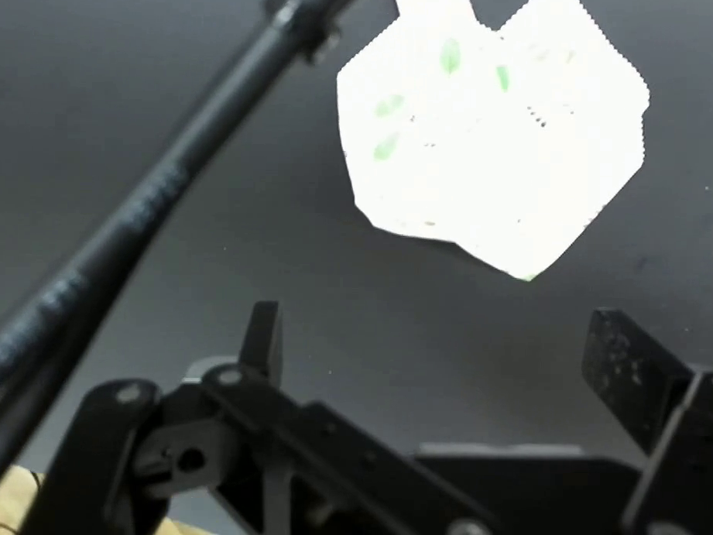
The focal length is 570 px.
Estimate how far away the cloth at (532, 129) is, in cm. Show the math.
Real span ≈ 16.6 cm
Opposite edges: (338, 129), (642, 129)
Span in pixels = 642 − 338 = 304 px
Distance from the camera = focal length × real span ÷ span in pixels = 570 × 16.6 ÷ 304 = 31.1 cm
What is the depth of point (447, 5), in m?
0.298
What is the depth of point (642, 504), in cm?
7.4
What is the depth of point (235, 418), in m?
0.104
